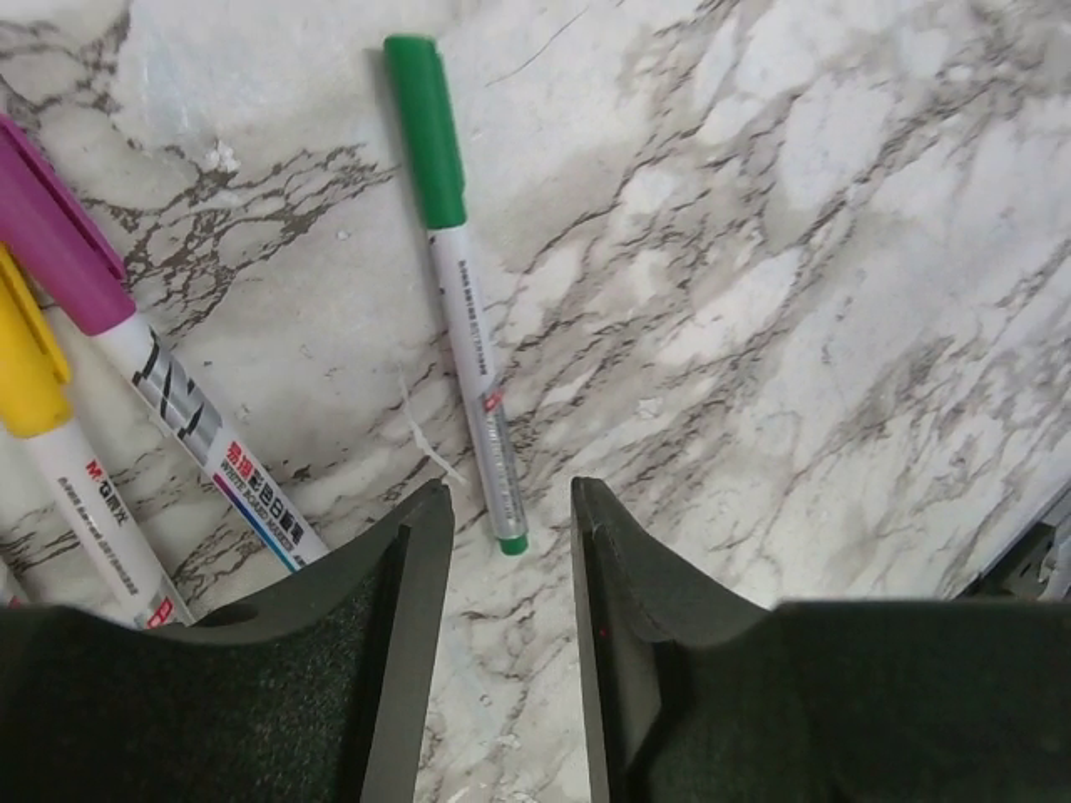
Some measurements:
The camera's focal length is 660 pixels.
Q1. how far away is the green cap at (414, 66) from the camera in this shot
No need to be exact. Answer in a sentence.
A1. I'd estimate 14 centimetres.

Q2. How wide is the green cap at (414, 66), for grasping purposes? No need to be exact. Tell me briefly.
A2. Around 1 centimetre, I'd say.

